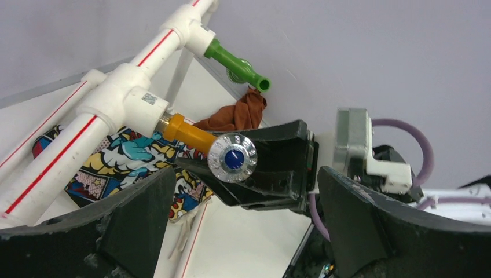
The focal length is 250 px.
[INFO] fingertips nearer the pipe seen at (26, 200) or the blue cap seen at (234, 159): the blue cap
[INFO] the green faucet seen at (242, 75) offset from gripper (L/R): 0.5 centimetres left
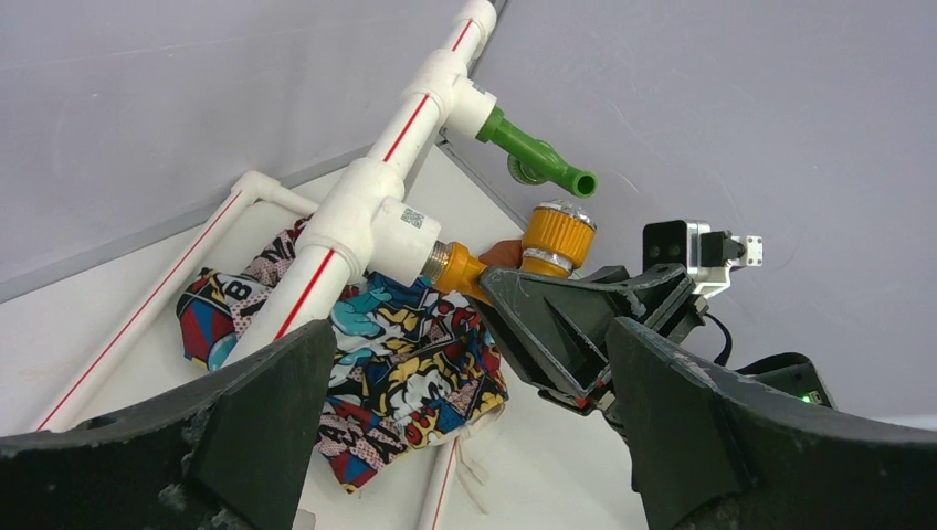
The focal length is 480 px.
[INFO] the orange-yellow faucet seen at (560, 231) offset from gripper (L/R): 5.0 centimetres right
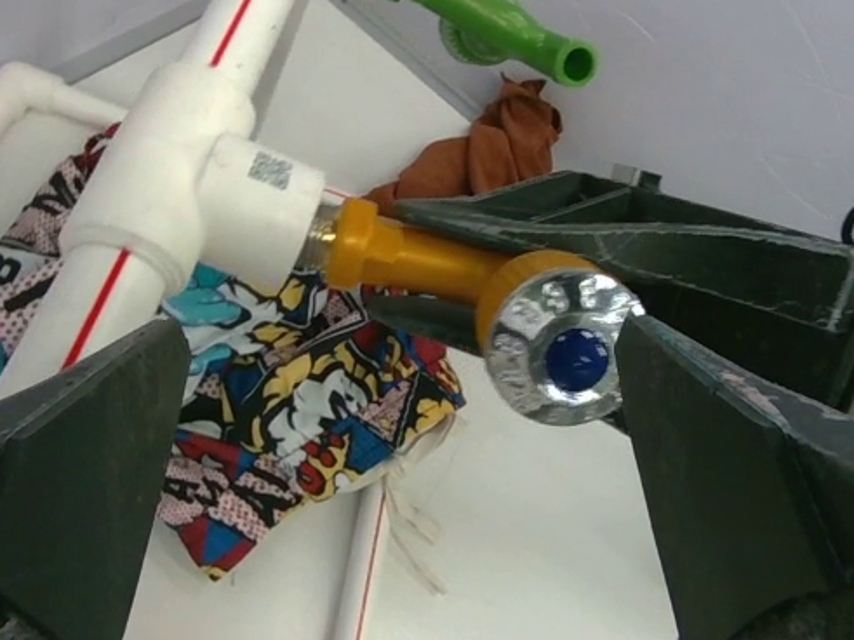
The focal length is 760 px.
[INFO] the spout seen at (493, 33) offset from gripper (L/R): 3.9 centimetres right
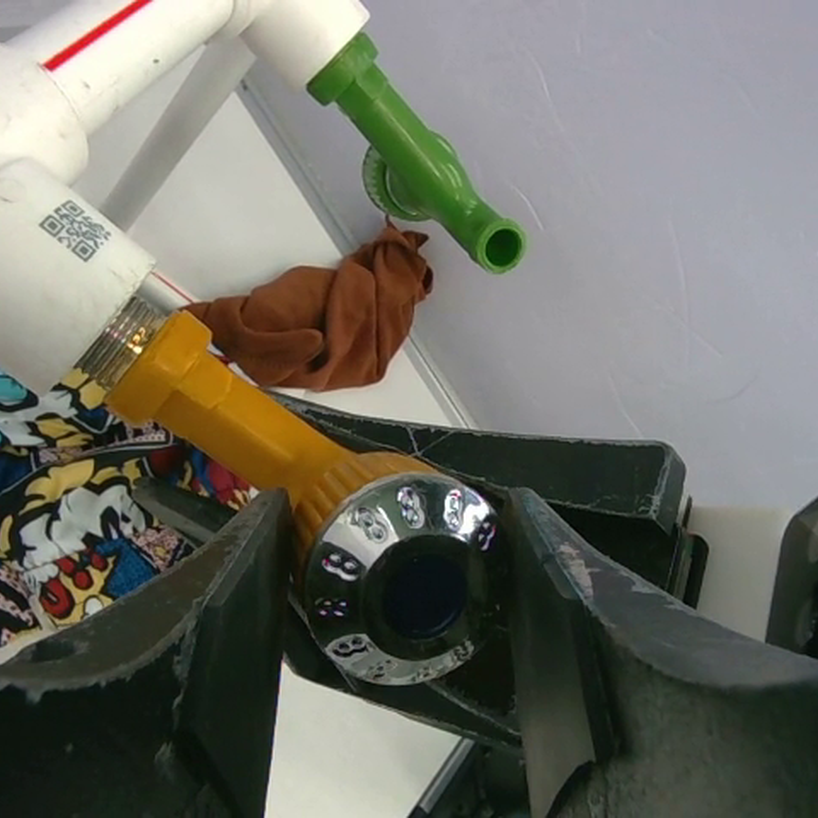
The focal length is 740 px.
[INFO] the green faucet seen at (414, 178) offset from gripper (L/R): 0.5 centimetres right
